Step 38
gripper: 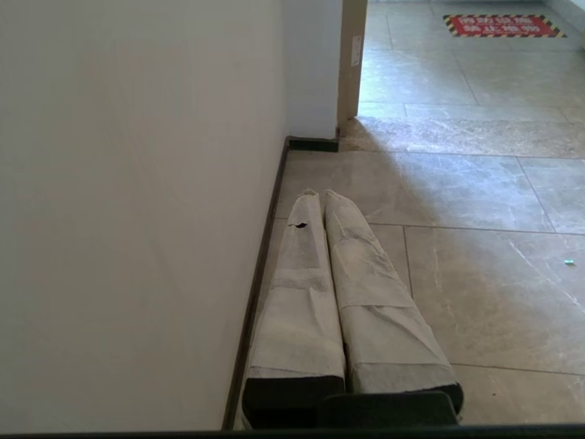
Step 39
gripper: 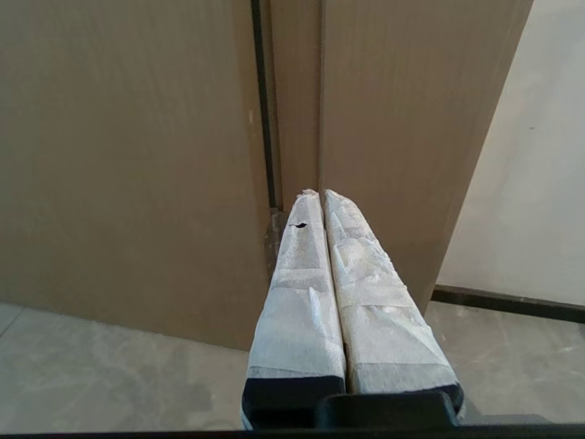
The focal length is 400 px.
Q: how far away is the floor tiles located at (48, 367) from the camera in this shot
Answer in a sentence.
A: The floor tiles located at (48, 367) sit about 81.1 centimeters away.
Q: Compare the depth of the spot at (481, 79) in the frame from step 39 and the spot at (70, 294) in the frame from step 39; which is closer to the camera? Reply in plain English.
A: The spot at (481, 79) in the frame from step 39, by the look of it.
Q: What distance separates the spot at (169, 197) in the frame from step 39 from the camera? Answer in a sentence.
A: It's about 54.8 centimeters away.
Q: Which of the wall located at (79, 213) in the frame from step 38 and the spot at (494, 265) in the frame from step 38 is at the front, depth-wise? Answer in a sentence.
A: I'd say the wall located at (79, 213) in the frame from step 38.
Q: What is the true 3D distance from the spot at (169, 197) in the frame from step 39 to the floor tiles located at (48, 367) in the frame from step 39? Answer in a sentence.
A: My estimate is 54.3 centimeters.
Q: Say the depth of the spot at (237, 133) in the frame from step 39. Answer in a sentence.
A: The camera is 45.7 centimeters from the spot at (237, 133) in the frame from step 39.
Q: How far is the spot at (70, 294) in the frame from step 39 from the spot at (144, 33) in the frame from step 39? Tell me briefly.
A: Roughly 63.4 centimeters.
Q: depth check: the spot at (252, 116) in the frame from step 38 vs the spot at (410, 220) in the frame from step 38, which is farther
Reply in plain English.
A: The spot at (410, 220) in the frame from step 38, by depth.
